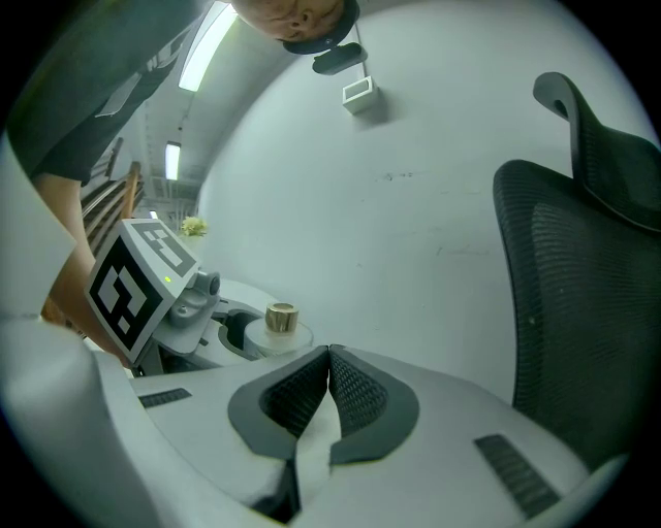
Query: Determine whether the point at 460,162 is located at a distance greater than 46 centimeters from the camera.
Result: no
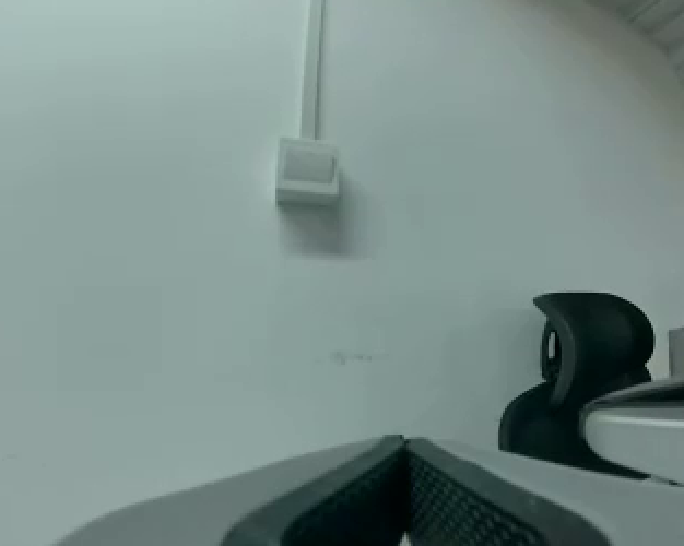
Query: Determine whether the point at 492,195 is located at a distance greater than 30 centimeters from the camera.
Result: yes
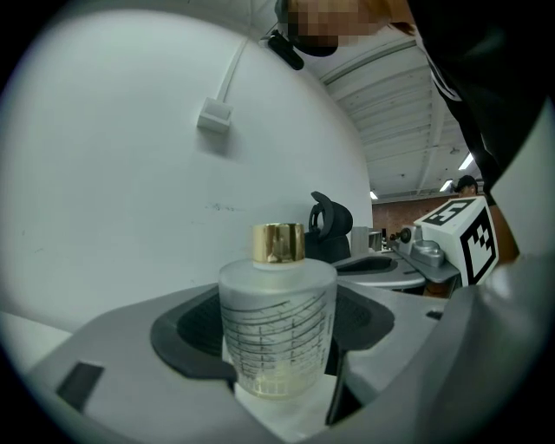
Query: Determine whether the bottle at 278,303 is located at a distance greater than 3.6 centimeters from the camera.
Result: yes
